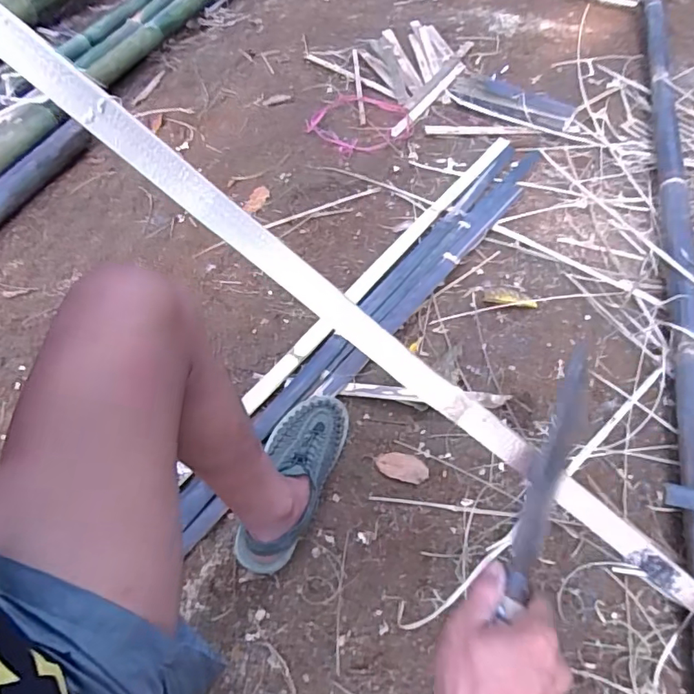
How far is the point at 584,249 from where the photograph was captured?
43.45 inches

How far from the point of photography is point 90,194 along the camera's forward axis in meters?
1.303

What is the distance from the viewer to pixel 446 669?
33.3 cm

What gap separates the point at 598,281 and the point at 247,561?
857 mm

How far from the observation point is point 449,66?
1.545m

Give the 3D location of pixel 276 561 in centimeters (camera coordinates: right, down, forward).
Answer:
(-9.8, 30.1, 71.6)

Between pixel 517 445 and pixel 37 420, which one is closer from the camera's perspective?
pixel 37 420

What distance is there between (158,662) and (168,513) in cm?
11.6

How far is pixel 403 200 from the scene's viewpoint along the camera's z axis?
1211mm

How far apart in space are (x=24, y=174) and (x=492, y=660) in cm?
144.0

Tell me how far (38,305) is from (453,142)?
1.057 metres

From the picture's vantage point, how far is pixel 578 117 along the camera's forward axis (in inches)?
54.27

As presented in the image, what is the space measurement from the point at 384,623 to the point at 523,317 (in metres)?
0.611

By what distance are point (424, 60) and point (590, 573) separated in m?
1.485

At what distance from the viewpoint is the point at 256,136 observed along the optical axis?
1416mm

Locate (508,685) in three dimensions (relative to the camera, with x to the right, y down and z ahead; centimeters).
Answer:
(10.1, 21.1, 31.9)

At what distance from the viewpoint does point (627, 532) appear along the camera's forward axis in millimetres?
511

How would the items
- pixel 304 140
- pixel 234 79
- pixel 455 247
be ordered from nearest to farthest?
pixel 455 247, pixel 304 140, pixel 234 79

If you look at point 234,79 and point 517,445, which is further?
point 234,79

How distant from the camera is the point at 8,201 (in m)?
1.259

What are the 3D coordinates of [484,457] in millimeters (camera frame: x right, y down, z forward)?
(230, 185, 852)

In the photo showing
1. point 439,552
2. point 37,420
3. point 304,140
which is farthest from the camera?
point 304,140

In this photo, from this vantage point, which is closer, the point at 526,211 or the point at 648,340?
the point at 648,340
